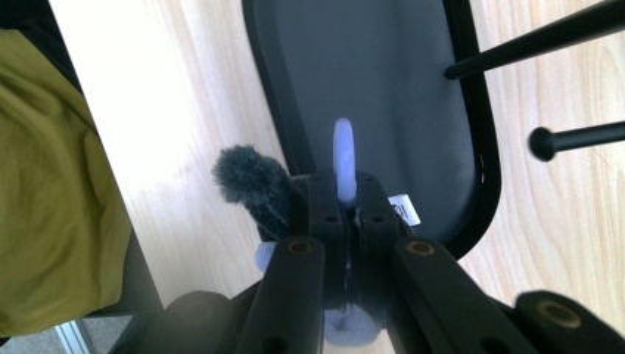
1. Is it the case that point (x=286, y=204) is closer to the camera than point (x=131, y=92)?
Yep
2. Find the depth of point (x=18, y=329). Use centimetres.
39.1 centimeters
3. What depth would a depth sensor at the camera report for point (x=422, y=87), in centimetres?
25.5 centimeters
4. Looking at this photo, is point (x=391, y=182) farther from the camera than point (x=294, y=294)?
Yep
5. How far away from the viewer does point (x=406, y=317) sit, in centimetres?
6.7 centimeters
